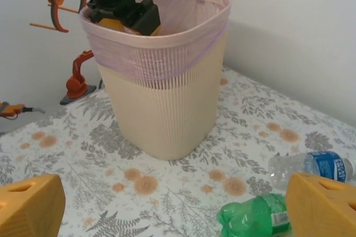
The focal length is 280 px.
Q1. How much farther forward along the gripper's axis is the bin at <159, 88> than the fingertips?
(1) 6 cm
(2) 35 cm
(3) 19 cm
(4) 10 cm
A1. 2

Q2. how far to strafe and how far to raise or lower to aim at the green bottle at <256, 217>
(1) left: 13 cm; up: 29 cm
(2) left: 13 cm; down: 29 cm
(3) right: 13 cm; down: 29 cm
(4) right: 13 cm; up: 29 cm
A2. 3

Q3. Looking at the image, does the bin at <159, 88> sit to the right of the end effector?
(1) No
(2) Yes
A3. 1

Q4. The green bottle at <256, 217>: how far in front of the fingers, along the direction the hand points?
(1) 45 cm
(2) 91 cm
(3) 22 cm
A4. 3

